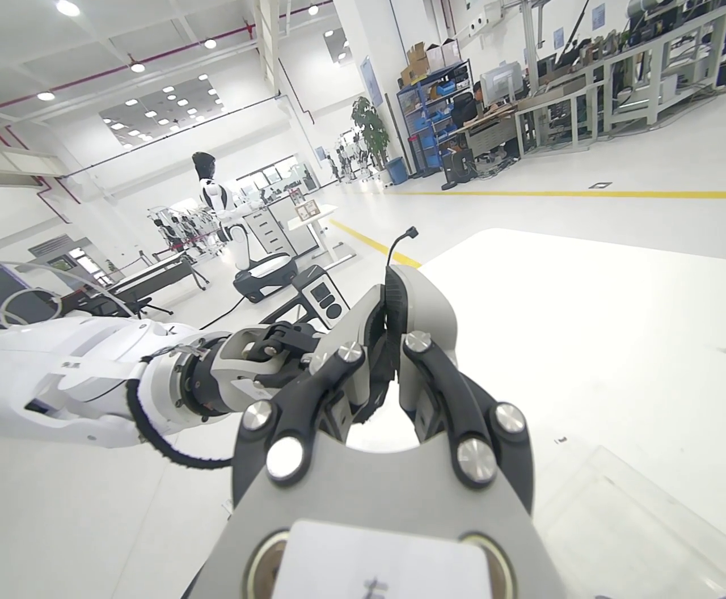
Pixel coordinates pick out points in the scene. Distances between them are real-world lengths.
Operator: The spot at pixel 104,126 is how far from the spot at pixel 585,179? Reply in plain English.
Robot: The distance from the spot at pixel 585,179 to the spot at pixel 104,126 is 8.00 meters.
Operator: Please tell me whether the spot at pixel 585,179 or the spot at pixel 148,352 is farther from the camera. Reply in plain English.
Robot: In terms of distance to the camera, between the spot at pixel 585,179 and the spot at pixel 148,352 the larger belongs to the spot at pixel 585,179.
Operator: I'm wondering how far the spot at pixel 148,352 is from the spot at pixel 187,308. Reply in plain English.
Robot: A straight line from the spot at pixel 187,308 to the spot at pixel 148,352 would be 4.24 meters long.
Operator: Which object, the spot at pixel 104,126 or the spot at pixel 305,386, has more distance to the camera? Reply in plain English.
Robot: Checking the spot at pixel 104,126 against the spot at pixel 305,386, the farther from the camera turns out to be the spot at pixel 104,126.
